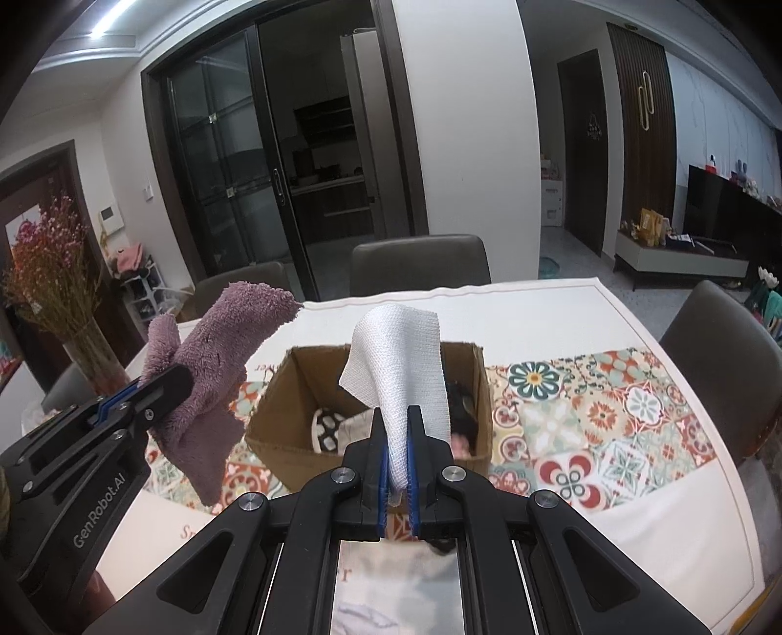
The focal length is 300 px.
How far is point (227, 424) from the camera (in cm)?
16.7
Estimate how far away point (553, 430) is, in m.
0.38
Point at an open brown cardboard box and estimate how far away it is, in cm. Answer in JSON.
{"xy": [274, 425], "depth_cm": 31.3}
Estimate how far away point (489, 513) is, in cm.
6.2
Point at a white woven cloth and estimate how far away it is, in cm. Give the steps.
Pixel: (396, 351)
Opposite edges: (362, 402), (446, 393)
Size in pixels = √((446 - 362)² + (402 - 393)²) = 84 px
Actual size ≈ 3.9 cm
Distance = focal length · actual size / size in pixels = 300 · 3.9 / 84 = 13.9 cm
